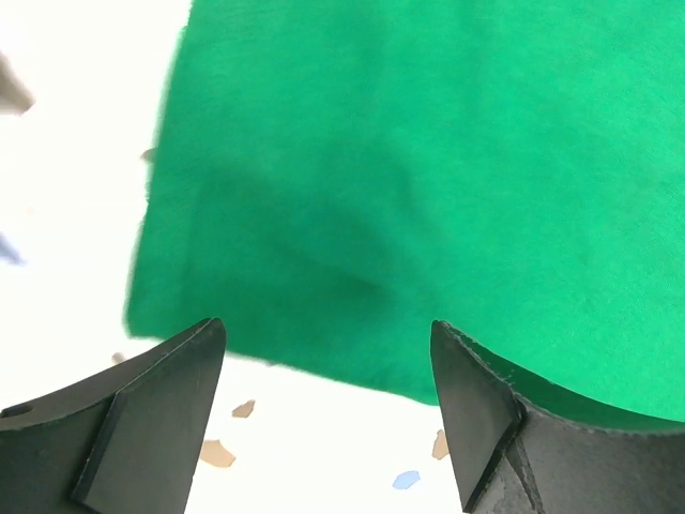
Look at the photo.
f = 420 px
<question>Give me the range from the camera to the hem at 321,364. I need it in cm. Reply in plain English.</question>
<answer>Along the camera's viewing axis, the hem at 321,364 is 18.0 centimetres out.</answer>
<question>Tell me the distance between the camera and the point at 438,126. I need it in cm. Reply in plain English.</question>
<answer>From the lens, the point at 438,126 is about 15.7 centimetres away.</answer>
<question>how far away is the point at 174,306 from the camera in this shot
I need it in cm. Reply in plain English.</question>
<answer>The picture puts the point at 174,306 at a depth of 16.1 centimetres.</answer>
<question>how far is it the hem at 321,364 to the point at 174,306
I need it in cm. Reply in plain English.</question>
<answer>In the real scene, the hem at 321,364 and the point at 174,306 are separated by 6.5 centimetres, point to point.</answer>
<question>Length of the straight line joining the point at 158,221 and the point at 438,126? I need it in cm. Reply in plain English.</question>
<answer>The straight-line distance between the point at 158,221 and the point at 438,126 is 10.9 centimetres.</answer>
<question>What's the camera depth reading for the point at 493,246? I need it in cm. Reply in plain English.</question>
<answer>The picture puts the point at 493,246 at a depth of 17.6 centimetres.</answer>
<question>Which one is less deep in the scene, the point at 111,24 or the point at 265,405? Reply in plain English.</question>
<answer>From the camera's viewpoint, the closer of the point at 111,24 and the point at 265,405 is the point at 111,24.</answer>
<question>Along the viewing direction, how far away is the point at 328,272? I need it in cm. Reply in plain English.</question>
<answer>The distance from the camera to the point at 328,272 is 16.8 centimetres.</answer>
